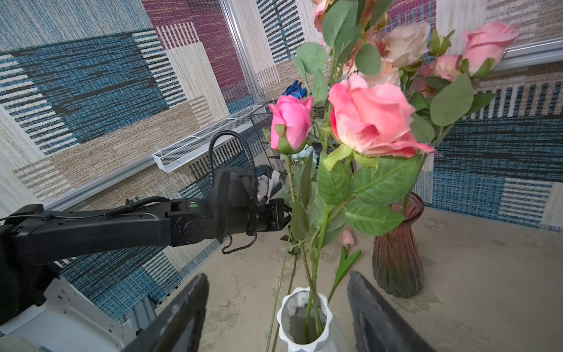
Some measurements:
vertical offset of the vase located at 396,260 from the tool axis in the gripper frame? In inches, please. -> Down by 9.7 inches.
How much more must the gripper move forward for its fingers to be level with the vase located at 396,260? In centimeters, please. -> 23.4 centimeters.
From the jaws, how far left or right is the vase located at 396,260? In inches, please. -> Right by 9.6 inches.
